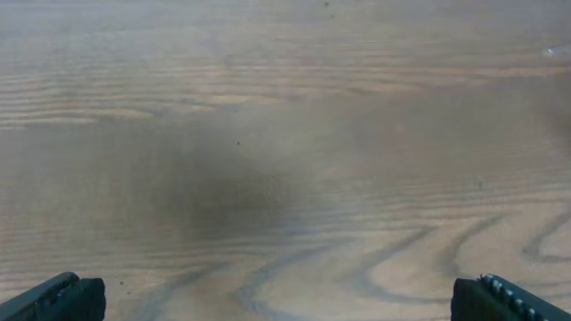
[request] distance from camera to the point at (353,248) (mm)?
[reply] 392
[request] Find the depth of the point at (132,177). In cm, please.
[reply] 40.8
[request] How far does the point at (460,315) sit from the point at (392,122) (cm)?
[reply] 39.8
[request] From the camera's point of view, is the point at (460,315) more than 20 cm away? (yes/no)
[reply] no
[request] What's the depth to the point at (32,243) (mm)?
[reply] 366
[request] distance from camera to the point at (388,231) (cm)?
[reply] 40.5
